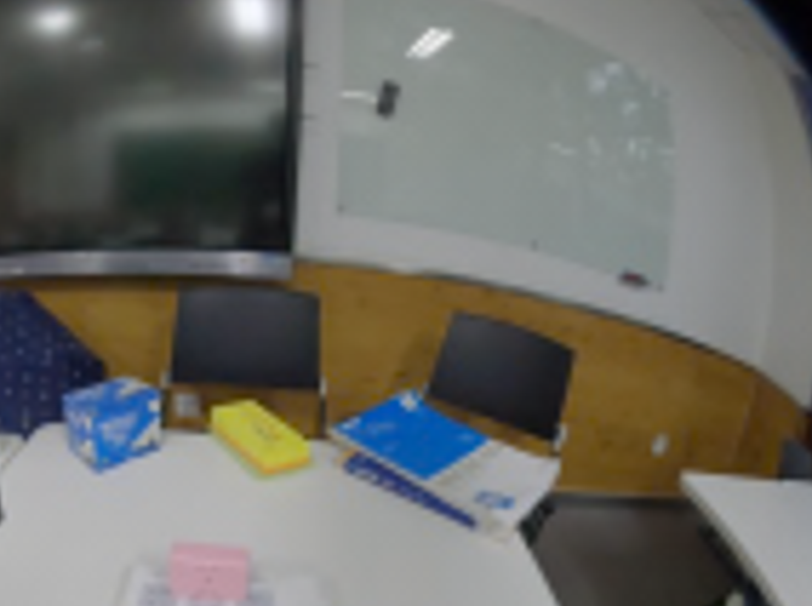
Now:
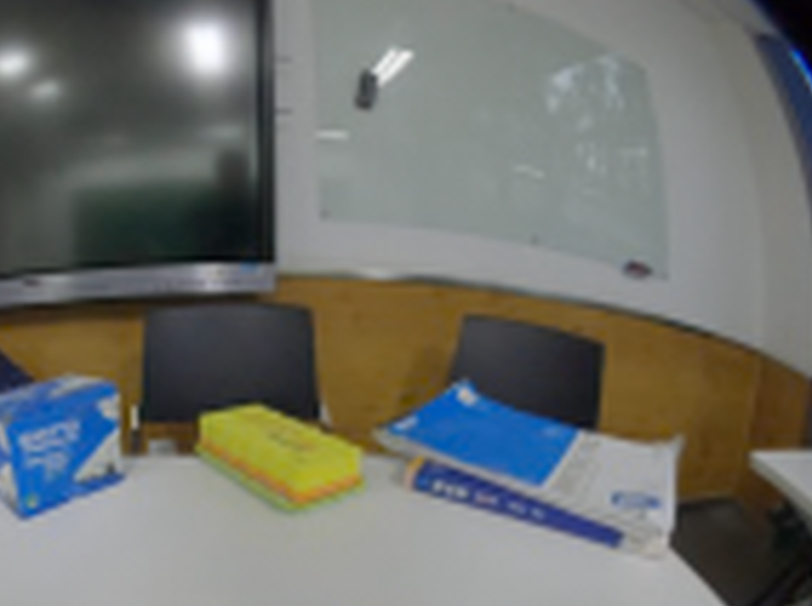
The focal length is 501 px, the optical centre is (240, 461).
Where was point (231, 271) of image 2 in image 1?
[254, 259]
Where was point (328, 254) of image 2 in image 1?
[342, 244]
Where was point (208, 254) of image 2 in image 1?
[234, 243]
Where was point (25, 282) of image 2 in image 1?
[72, 255]
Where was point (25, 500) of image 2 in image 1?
[101, 458]
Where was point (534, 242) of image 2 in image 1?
[533, 246]
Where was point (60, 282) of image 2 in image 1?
[103, 258]
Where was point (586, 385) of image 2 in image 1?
[553, 389]
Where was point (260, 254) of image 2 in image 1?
[280, 243]
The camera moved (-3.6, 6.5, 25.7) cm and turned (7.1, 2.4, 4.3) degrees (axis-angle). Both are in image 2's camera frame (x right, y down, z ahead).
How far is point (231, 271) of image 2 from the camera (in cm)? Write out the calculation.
Match in image 1: (254, 259)
Lens distortion: too large to triangulate
Depth: about 127.9 cm
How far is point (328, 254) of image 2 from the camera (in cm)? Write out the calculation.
Match in image 1: (342, 244)
Lens distortion: too large to triangulate
Depth: about 138.6 cm
